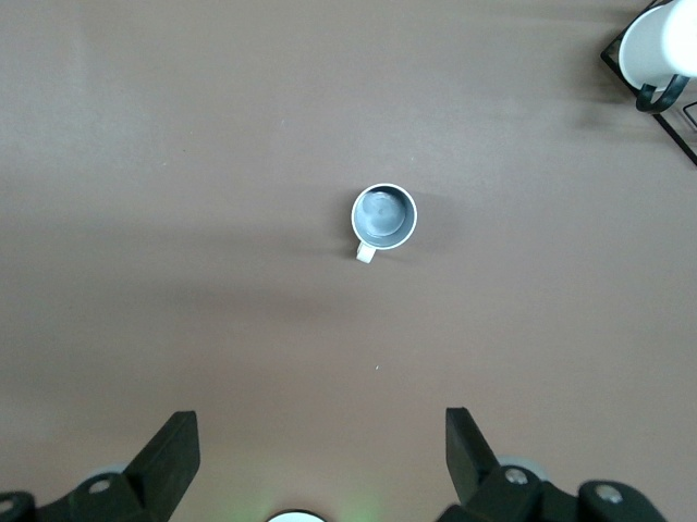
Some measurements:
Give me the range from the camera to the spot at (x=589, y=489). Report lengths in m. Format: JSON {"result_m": 0.098}
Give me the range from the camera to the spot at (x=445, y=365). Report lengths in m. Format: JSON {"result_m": 0.668}
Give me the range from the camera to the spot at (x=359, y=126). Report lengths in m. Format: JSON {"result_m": 0.605}
